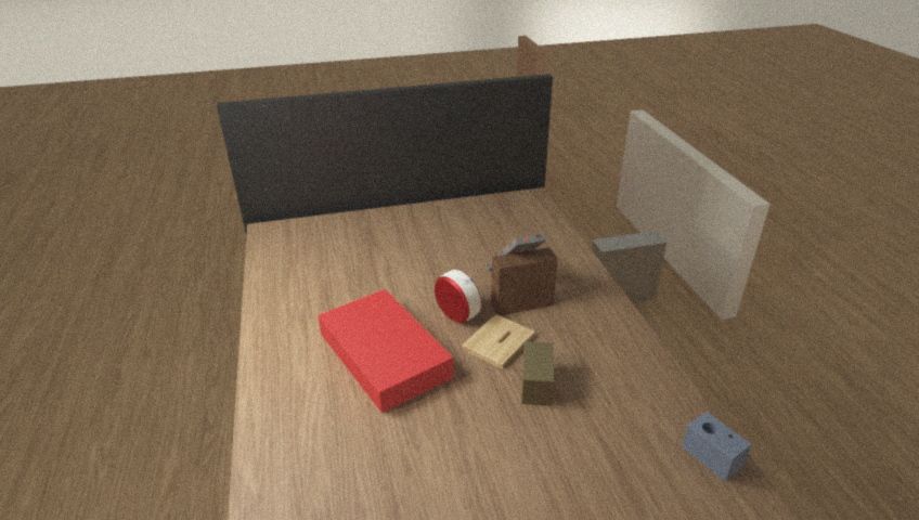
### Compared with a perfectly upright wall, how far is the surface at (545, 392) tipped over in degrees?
0°.

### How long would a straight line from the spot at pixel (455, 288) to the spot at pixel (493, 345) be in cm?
10.7 centimetres.

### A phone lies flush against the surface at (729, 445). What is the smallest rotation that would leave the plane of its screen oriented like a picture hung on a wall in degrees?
90°.

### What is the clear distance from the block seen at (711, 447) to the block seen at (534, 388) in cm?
17.9 centimetres.

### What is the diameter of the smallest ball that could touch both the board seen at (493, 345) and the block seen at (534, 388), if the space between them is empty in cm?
2.0 centimetres.

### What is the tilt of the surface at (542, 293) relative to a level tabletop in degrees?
90°.

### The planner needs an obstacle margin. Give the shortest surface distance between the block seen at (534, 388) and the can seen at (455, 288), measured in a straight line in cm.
11.3 centimetres.

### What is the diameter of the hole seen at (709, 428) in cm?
1.9 centimetres.

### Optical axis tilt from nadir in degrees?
56°.

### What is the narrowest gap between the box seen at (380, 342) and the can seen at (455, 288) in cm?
6.4 centimetres.

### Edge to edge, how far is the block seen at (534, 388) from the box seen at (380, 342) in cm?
10.2 centimetres.

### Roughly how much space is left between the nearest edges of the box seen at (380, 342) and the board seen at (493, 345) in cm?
4.6 centimetres.

